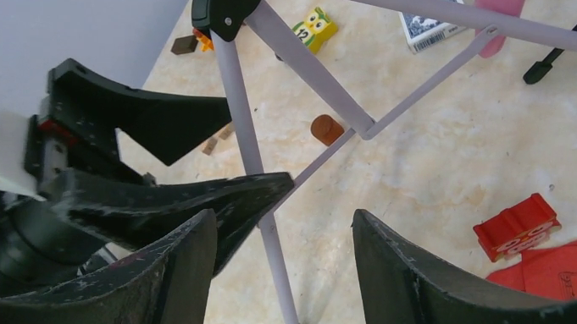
<question>Using the small red toy at (x=519, y=227) as the anchor, say whether the tripod leg at (x=227, y=57) is right or left of it in the image.
Options: right | left</question>
<answer>left</answer>
<question>To place the small red toy at (x=519, y=227) at the tripod leg at (x=227, y=57), would a person move it down or up in the picture?
Options: down | up</question>
<answer>up</answer>
